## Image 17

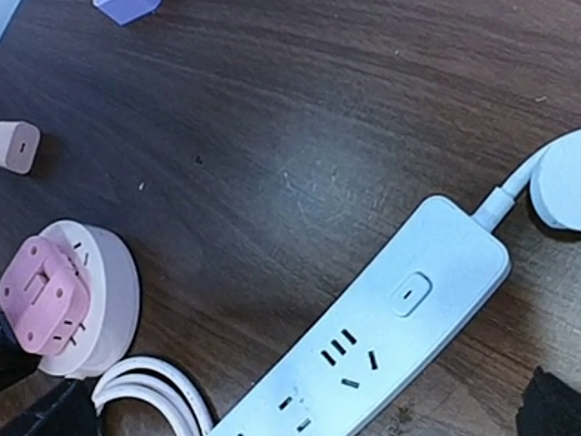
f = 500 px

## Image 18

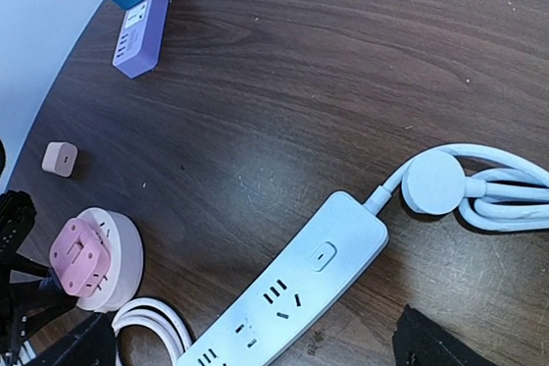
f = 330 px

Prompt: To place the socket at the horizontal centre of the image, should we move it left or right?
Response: Right.

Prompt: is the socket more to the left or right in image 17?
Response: Left.

